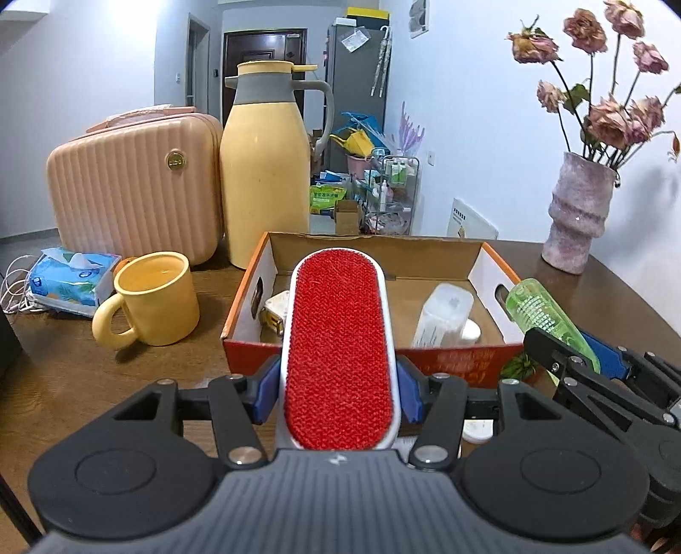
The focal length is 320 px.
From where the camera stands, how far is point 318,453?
0.060 metres

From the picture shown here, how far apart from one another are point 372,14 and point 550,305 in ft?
10.757

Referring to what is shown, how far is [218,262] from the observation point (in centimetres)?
49.8

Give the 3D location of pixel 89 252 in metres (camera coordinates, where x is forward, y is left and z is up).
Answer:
(0.409, 0.418, 0.054)

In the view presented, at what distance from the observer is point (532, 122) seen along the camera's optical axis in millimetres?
862

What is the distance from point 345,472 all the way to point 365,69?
3.105 m

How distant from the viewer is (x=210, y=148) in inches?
15.47

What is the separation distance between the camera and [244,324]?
0.979 ft

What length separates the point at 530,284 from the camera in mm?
194

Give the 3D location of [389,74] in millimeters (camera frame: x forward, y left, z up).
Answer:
(2442, -457, 1921)

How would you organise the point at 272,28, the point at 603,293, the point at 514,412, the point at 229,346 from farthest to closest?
the point at 272,28 → the point at 603,293 → the point at 229,346 → the point at 514,412

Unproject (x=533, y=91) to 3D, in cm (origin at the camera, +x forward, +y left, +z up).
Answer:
(81.0, -68.2, 67.7)

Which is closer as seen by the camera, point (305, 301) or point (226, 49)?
point (305, 301)

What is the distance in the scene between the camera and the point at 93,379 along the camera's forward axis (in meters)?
0.269

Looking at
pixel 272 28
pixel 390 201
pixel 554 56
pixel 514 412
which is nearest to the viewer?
pixel 514 412

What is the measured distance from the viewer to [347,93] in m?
2.533

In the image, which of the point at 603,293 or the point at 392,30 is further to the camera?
the point at 392,30

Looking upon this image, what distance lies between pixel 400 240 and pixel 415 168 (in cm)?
168.9

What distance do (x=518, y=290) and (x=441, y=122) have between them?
1.716 meters

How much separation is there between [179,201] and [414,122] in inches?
78.71

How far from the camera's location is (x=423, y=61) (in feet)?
5.538

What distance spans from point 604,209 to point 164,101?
3009mm

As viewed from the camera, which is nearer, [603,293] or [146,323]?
[146,323]
